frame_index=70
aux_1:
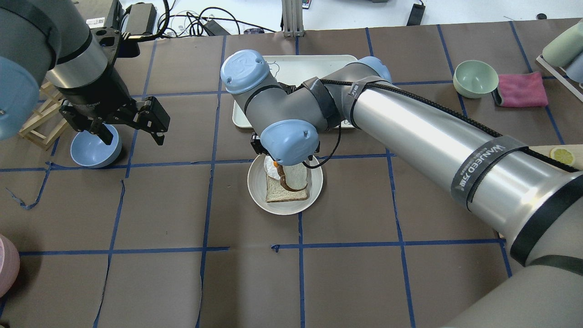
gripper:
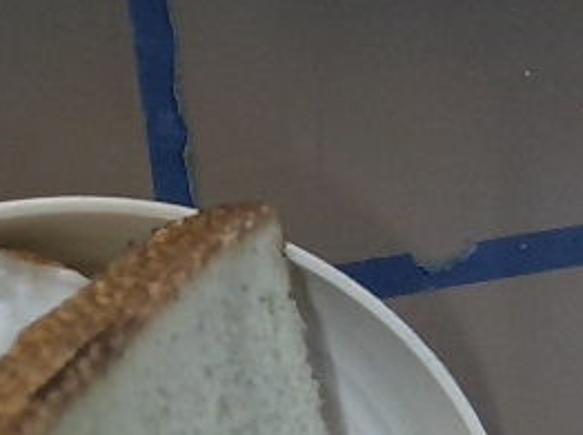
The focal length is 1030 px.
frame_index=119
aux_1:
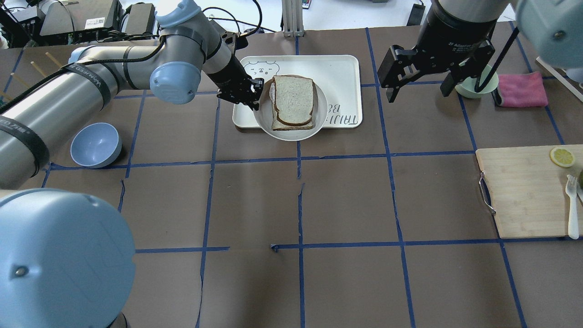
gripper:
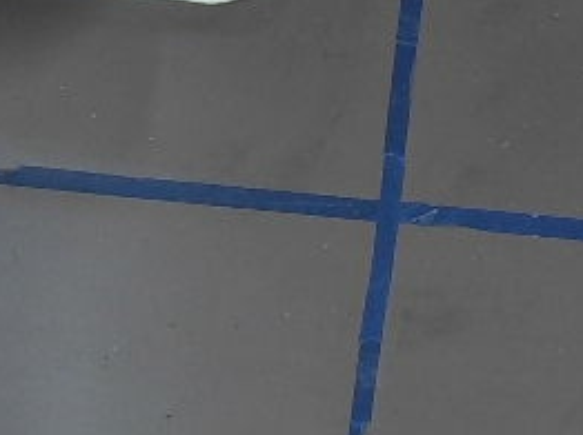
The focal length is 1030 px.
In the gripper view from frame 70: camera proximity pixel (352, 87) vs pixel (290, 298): pixel (290, 298)
